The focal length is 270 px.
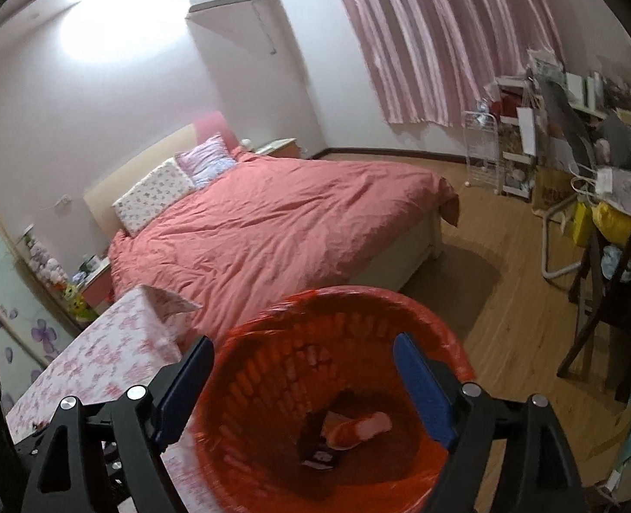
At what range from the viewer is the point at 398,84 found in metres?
1.948

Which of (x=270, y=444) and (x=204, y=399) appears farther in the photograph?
(x=270, y=444)

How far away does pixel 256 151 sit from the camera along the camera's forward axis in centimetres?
248.3

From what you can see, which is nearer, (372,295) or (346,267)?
(372,295)

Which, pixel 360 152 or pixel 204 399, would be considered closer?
pixel 204 399

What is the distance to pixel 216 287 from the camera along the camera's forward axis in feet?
2.775

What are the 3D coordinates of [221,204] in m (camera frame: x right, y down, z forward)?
(-0.579, -0.325, 1.563)

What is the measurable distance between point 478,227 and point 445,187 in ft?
1.795

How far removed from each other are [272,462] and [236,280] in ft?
2.047

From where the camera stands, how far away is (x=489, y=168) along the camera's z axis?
174.0 centimetres

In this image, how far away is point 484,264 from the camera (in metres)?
1.159

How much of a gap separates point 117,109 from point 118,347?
7.808ft

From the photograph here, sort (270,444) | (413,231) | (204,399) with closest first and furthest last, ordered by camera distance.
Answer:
(204,399) < (270,444) < (413,231)

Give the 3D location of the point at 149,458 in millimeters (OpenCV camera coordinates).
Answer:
(-42, 51, 43)

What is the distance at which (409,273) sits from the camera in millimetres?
1171

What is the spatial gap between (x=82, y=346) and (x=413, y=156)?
275.8 centimetres

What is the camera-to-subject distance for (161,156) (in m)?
1.953

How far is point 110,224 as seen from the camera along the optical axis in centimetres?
179.3

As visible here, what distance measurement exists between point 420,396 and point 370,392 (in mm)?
356

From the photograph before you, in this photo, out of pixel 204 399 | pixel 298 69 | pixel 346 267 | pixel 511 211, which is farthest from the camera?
pixel 298 69

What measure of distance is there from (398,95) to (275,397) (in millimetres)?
2501

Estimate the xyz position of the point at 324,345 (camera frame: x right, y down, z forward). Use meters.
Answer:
(0.013, 0.124, 0.358)

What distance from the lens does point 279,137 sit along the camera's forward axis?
2.735 metres
